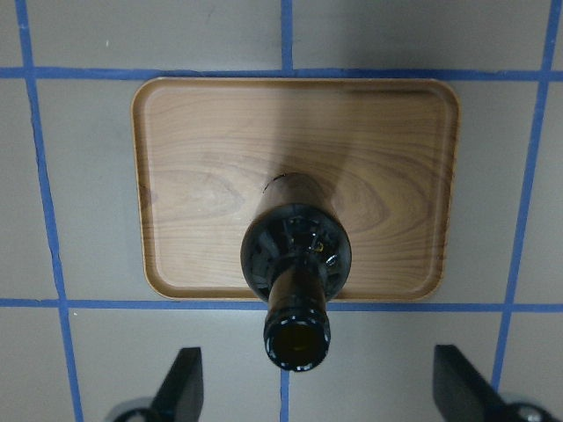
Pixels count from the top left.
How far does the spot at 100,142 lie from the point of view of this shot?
I'd estimate 396 millimeters.
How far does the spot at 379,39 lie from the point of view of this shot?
I'd estimate 372 millimeters.
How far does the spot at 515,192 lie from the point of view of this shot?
I'd estimate 409 millimeters.
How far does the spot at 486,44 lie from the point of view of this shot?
I'd estimate 373 millimeters.
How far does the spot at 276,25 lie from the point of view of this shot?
I'd estimate 369 millimeters.
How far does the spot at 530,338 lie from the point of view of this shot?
I'd estimate 452 millimeters.
